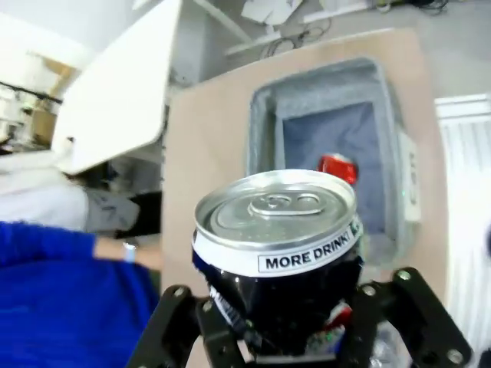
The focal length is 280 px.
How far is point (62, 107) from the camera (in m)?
1.362
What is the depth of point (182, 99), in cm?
67.2
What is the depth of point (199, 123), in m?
0.617
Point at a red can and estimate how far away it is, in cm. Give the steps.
Pixel: (333, 164)
Edges: (320, 158), (357, 174)
Size in pixels = sqrt((357 - 320)^2 + (174 - 158)^2) = 40 px
Actual size ≈ 6.2 cm
Distance = focal length * actual size / size in pixels = 280 * 6.2 / 40 = 43.4 cm
